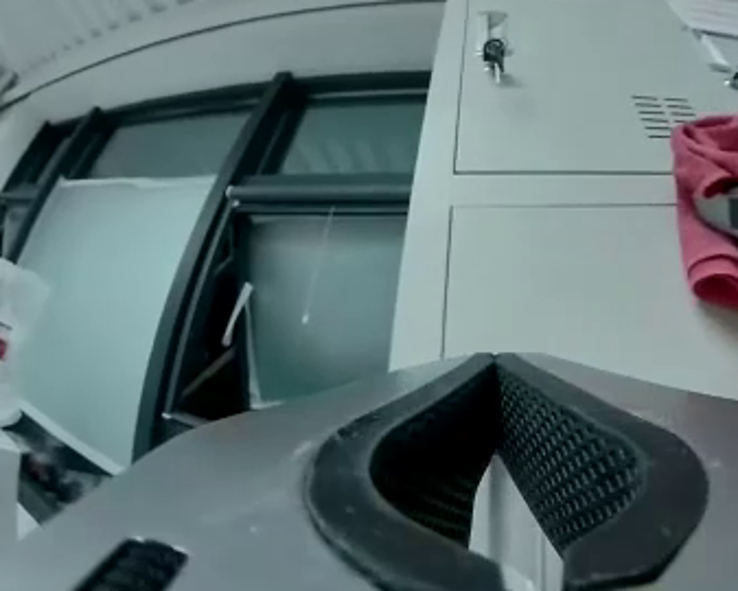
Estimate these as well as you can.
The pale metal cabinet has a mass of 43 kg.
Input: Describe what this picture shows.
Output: A tilted wrist-camera view shows a gripper with black textured fingers in front of a pale locker, a pinkish-red cloth and dark-framed windows.
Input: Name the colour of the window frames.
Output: Dark grey or black
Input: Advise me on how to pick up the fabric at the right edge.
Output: Pinch a loose fold gently and lift slowly, taking care not to knock the grey item resting against it.
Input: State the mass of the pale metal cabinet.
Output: 43 kg
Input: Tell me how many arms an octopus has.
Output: An octopus has eight arms.
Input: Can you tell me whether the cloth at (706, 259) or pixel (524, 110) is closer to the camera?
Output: The cloth at (706, 259)
